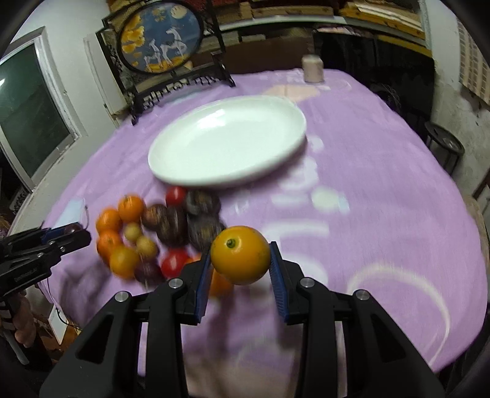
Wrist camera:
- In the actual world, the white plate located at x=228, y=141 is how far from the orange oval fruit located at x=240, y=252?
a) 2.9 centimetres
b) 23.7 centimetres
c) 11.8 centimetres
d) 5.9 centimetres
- b
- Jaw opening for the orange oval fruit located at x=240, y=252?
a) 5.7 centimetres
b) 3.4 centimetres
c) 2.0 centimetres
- b
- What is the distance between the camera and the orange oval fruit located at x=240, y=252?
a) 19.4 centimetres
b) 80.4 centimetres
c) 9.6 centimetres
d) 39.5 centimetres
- c
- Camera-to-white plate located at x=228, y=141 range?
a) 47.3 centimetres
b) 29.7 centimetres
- b
